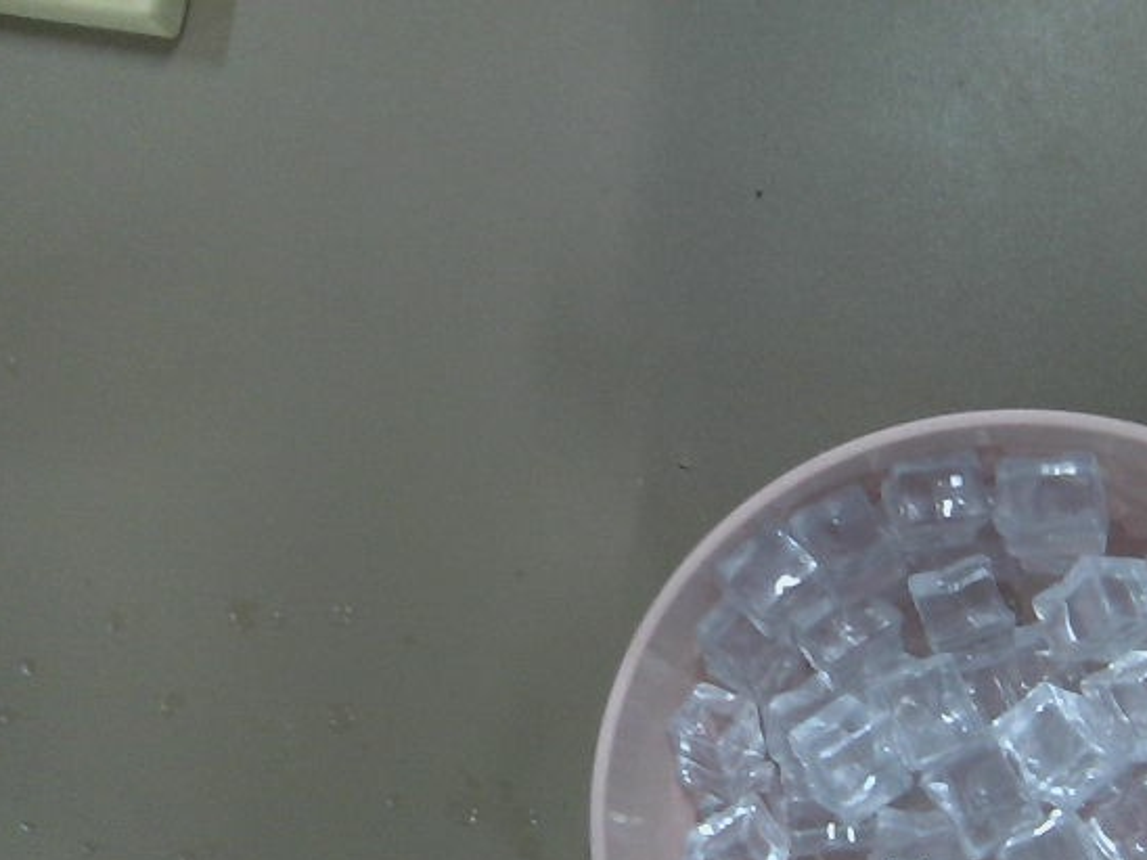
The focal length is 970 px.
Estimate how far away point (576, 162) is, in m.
0.340
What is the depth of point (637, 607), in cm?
33.5
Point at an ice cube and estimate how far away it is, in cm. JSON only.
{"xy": [1051, 513], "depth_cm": 24.0}
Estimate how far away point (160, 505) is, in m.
0.366
